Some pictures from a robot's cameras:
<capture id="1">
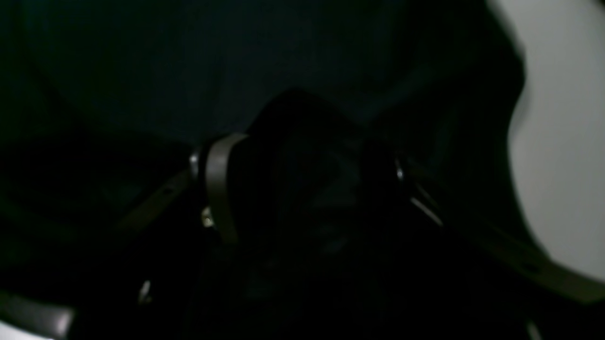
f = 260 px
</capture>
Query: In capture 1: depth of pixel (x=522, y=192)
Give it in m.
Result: 0.182
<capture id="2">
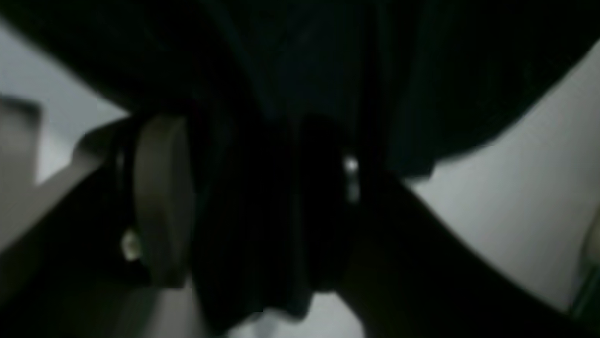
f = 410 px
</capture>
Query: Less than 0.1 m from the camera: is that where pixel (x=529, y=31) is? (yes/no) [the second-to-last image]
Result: No.
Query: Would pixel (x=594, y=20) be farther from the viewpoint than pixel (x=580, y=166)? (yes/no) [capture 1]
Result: Yes.
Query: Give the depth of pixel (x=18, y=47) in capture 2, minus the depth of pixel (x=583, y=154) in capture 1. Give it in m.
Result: -0.110
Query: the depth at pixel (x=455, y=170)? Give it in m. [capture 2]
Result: 0.215
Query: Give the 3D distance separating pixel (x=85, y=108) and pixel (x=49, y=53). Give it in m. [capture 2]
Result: 0.015
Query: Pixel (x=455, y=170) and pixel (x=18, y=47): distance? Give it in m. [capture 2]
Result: 0.193
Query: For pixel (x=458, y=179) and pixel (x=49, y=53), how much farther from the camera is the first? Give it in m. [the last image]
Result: 0.138
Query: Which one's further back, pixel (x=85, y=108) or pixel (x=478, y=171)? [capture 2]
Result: pixel (x=478, y=171)
